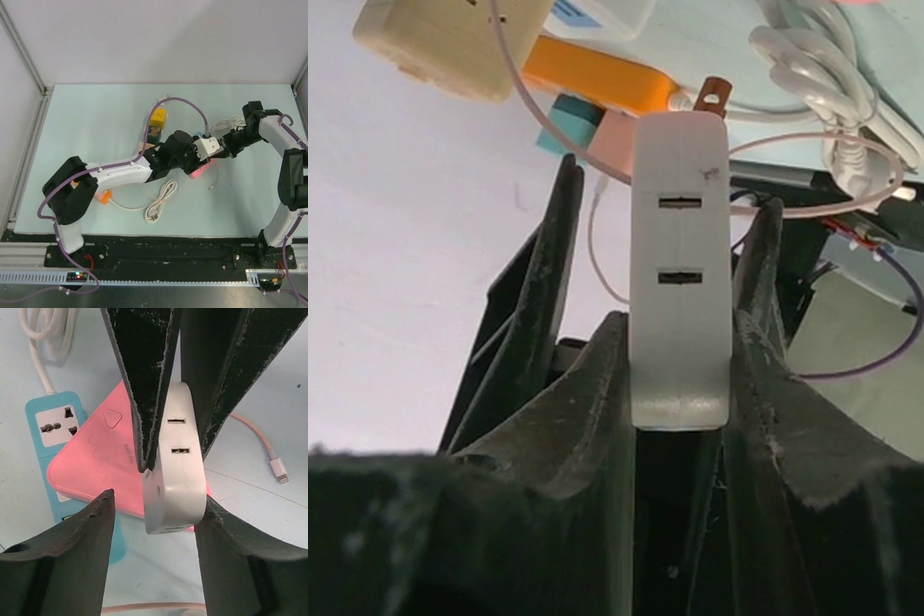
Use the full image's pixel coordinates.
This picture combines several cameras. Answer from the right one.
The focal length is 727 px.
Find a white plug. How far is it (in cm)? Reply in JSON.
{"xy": [680, 250], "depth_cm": 12.3}
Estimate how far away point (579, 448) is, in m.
0.076
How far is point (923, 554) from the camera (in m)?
0.032
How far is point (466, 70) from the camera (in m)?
0.288
